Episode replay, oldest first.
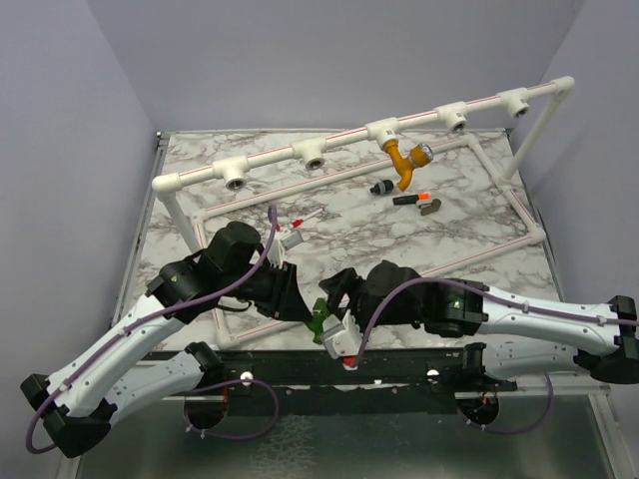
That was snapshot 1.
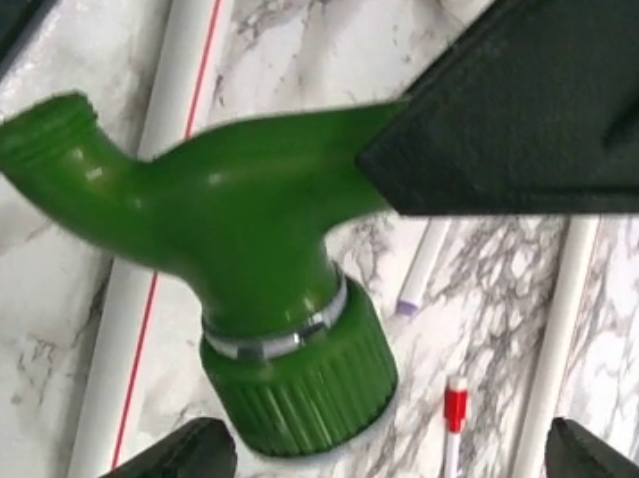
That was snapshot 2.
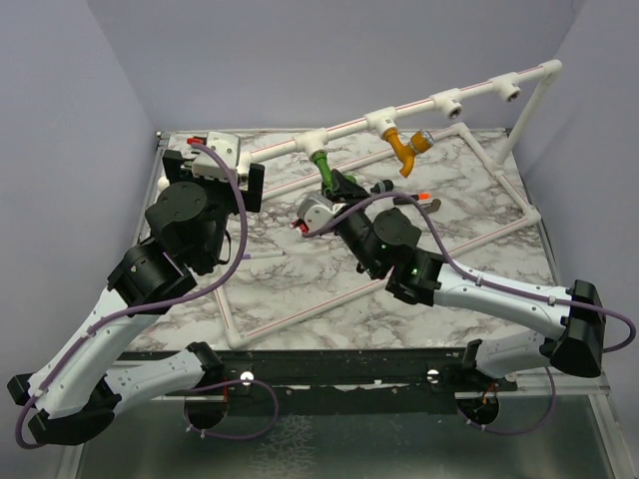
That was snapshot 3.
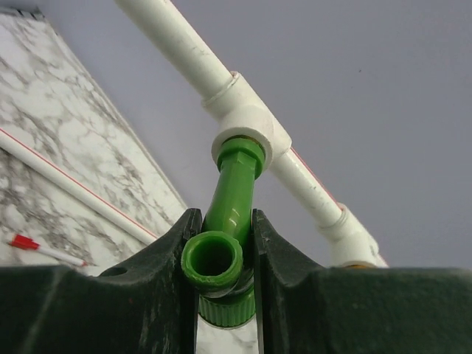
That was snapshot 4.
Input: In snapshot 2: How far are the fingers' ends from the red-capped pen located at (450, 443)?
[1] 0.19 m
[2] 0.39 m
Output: 2
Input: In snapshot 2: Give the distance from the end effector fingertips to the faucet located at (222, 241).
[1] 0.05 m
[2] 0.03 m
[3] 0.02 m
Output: 1
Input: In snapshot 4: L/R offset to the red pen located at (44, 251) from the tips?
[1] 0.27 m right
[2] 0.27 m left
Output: 2
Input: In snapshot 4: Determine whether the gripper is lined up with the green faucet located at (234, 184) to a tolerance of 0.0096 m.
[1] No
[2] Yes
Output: 1
